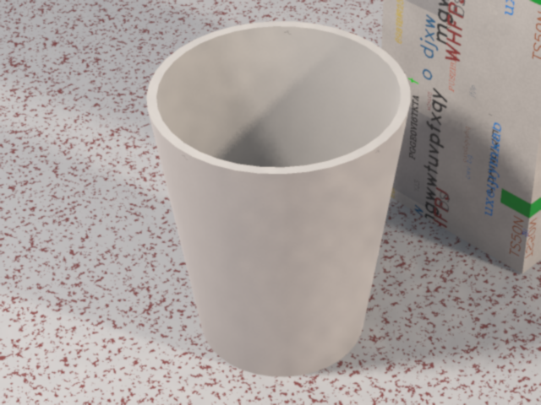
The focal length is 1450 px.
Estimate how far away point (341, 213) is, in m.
0.43
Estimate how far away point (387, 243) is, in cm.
53.6
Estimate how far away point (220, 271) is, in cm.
45.4
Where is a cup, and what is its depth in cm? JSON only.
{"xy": [280, 224], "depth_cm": 42.9}
